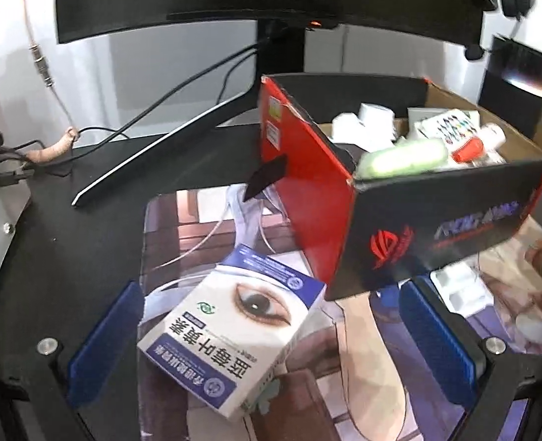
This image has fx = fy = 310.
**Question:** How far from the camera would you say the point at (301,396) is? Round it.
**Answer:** 16 cm

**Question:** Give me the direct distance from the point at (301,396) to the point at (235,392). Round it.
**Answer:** 5 cm

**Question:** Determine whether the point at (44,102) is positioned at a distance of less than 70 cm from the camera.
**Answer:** Yep

